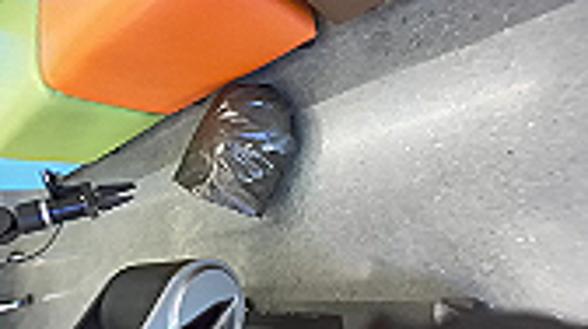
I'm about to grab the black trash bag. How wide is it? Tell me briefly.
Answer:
233 millimeters
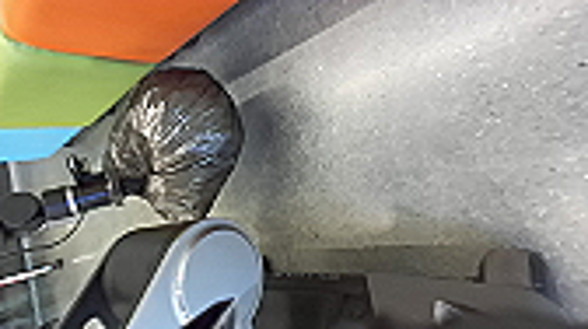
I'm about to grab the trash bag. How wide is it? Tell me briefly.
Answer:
232 millimeters
